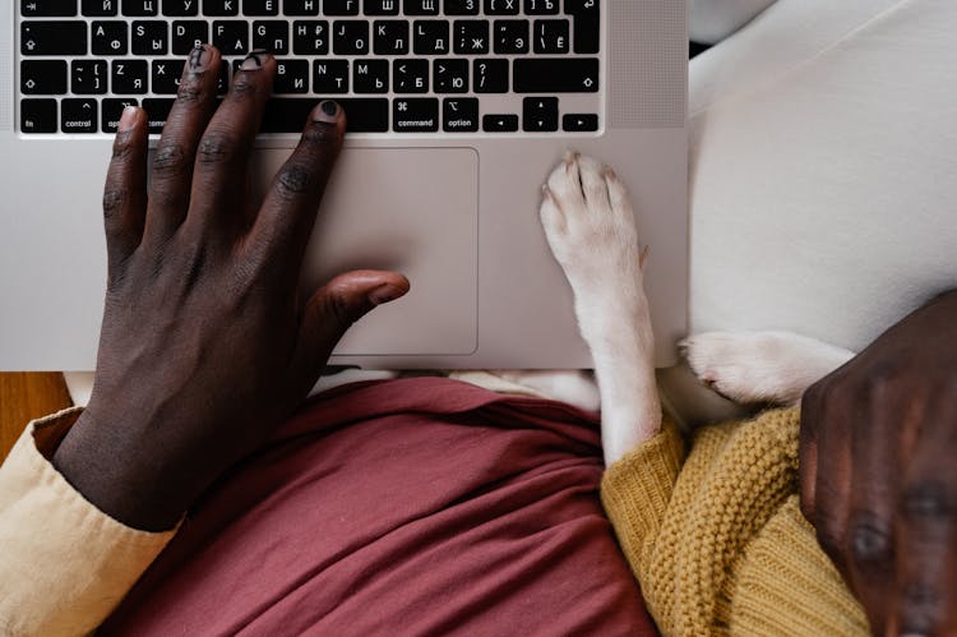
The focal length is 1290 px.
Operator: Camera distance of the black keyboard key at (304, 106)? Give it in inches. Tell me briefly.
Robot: The distance between the lens and the black keyboard key at (304, 106) is 24.7in.
